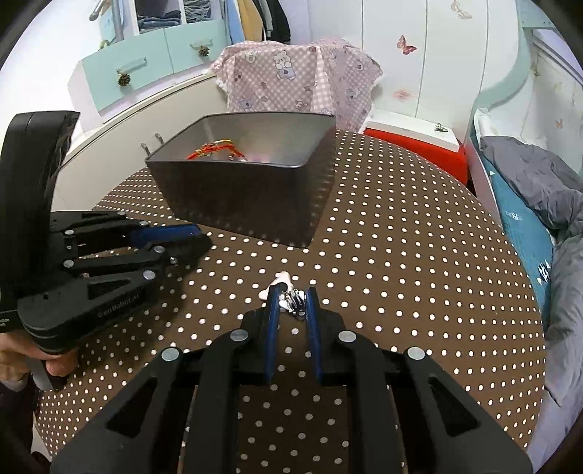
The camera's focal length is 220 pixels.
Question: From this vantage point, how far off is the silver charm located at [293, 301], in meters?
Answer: The silver charm located at [293, 301] sits about 0.131 m away.

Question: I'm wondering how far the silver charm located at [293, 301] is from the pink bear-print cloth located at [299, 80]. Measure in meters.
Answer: Around 0.863 m.

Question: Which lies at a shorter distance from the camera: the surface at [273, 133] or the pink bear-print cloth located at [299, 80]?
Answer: Going with the surface at [273, 133].

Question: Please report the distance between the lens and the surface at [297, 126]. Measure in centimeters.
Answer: It's roughly 18.7 cm from the lens.

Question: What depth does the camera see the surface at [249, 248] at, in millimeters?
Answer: 169 mm.

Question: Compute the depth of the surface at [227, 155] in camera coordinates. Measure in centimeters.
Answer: 23.2 cm, roughly.

